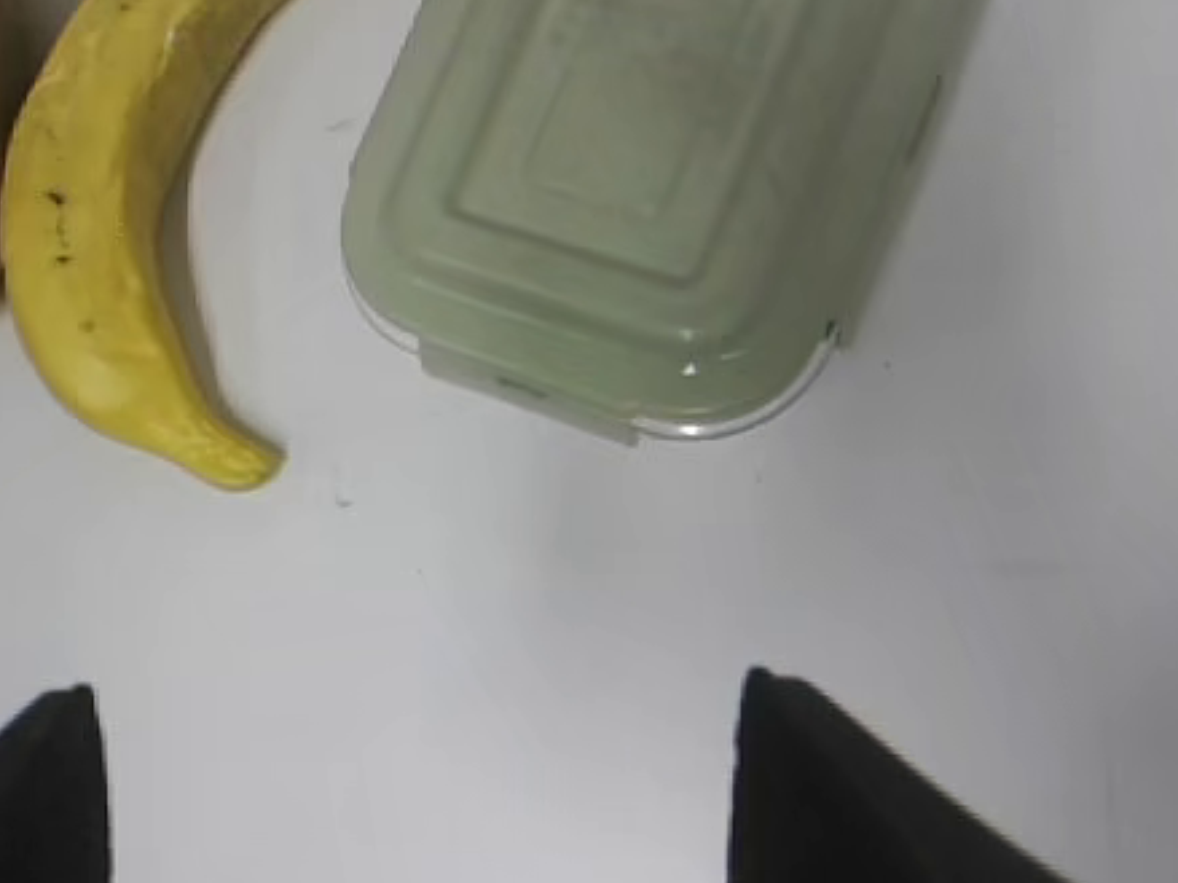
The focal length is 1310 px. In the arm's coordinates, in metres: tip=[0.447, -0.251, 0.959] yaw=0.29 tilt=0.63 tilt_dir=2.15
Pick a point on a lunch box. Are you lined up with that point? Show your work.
Lunch box: pixel (677, 146)
Going straight down, the gripper lands at: (565, 748)
Offset right in the picture ≈ 0.029 m
Offset up in the picture ≈ 0.115 m
Picture right, in the arm's axes = (cos(yaw), sin(yaw)) = (cos(0.29), sin(0.29)) = (0.958, 0.286)
Picture up, in the arm's axes = (-sin(yaw), cos(yaw)) = (-0.286, 0.958)
Move = offset right * picture right + offset up * picture up = 0.029 * (0.958, 0.286) + 0.115 * (-0.286, 0.958) = (-0.005, 0.118) m
Target = tip + move = (0.447, -0.251) + (-0.005, 0.118) = (0.442, -0.133) m
Length of the move = sqrt((-0.005)^2 + 0.118^2) = 0.118 m
Lined up (within 0.02 m)? 0.118 >= 0.02, so no
